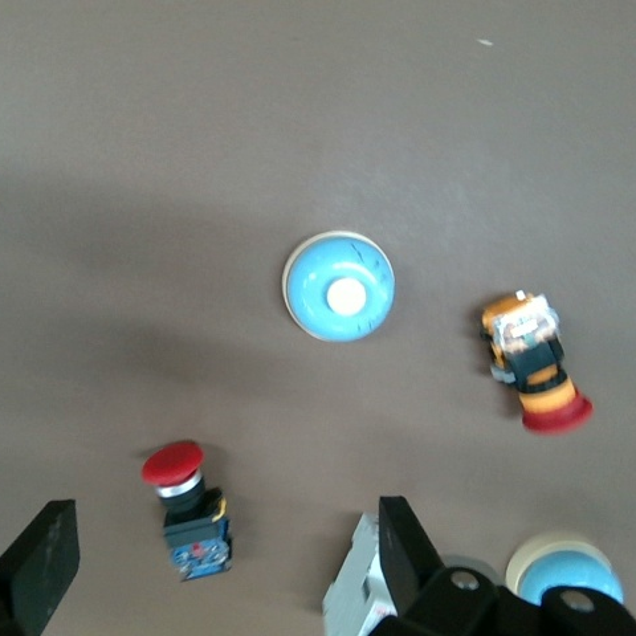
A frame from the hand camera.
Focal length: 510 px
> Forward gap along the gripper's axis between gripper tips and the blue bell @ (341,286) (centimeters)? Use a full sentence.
In the pointing direction, the distance still to close between the jaws and the blue bell @ (341,286) is 11.1 cm.
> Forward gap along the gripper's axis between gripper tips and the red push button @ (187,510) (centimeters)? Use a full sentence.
In the pointing direction, the distance still to close between the jaws and the red push button @ (187,510) is 13.8 cm.
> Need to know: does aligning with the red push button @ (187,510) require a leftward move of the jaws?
Yes.
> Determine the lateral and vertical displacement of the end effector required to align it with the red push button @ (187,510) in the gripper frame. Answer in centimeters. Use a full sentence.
Aligning the claw with the red push button @ (187,510) in the gripper frame takes 3.3 cm left and 7.2 cm down.
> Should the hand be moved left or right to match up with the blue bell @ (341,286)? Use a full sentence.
To line up with the blue bell @ (341,286), the gripper must shift right.
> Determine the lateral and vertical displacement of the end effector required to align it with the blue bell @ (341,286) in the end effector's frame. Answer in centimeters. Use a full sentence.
To line the gripper up with the blue bell @ (341,286) in its own frame, it should move 5.3 cm right and 6.5 cm up.
